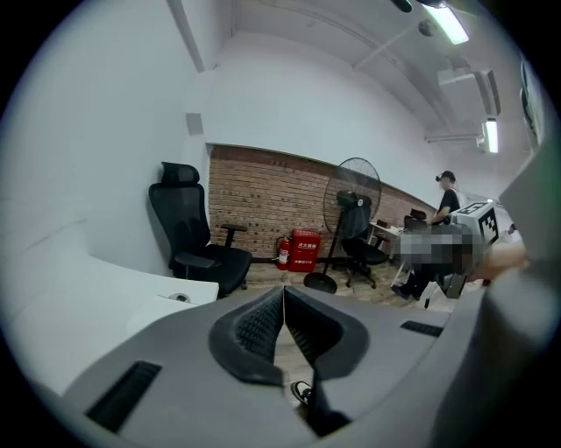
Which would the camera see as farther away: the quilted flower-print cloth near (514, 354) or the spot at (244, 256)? Not visible.
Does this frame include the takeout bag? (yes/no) No.
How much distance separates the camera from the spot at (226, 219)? 1.49 m.
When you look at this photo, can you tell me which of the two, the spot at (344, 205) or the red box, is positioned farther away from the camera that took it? The red box.
